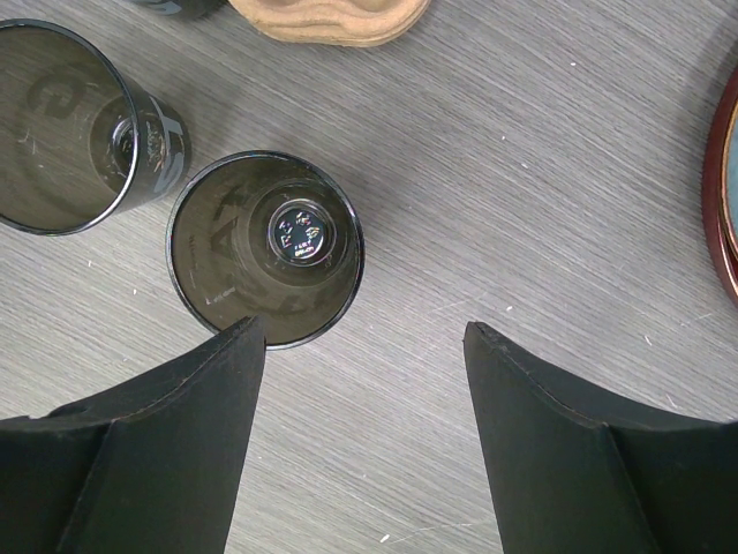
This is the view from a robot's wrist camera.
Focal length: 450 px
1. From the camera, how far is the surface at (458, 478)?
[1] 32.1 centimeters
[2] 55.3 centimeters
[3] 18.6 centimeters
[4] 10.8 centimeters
[1]
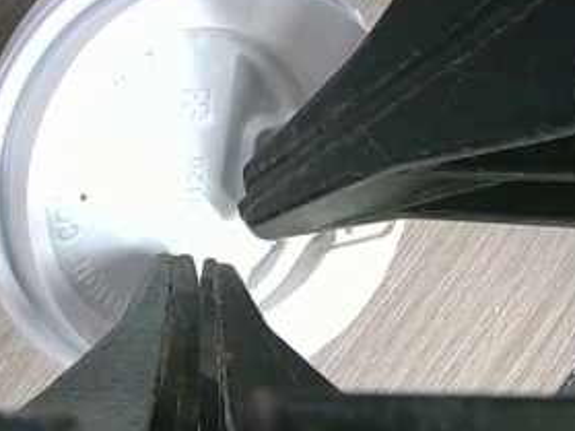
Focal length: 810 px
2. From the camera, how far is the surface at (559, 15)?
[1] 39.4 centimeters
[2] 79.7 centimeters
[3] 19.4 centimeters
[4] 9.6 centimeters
[4]
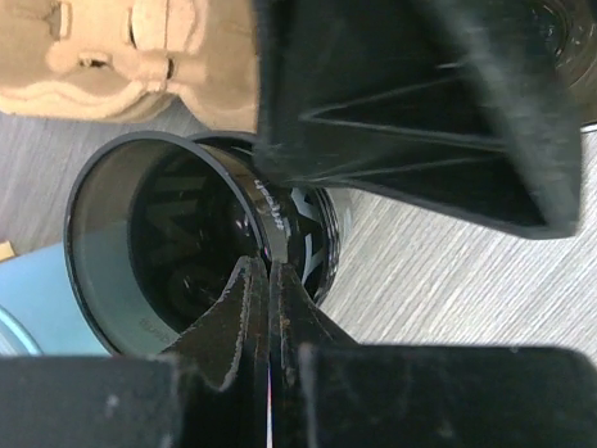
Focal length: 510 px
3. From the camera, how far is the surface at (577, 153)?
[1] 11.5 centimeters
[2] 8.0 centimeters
[2]
